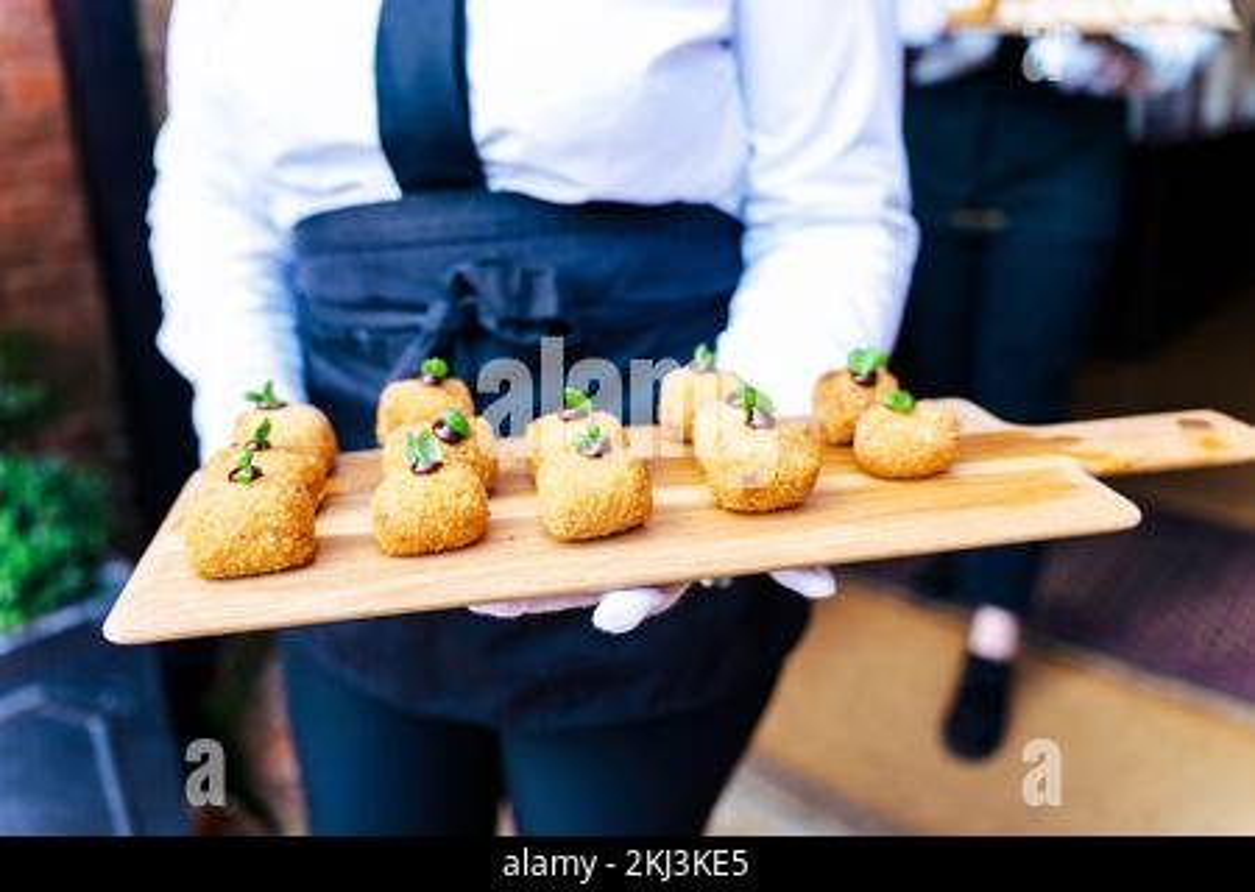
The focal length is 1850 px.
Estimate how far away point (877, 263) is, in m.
1.473
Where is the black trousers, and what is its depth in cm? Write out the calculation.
Location: (508, 765)
Endpoints: (302, 759), (732, 770)
Apparent span = sqrt((732 - 302)^2 + (770 - 759)^2) = 430 px
True span ≈ 36.0 cm
Distance from the camera = focal length * true span / apparent span = 1850 * 36.0 / 430 = 154.9 cm
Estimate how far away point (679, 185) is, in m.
1.440
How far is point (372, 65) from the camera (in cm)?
138.1
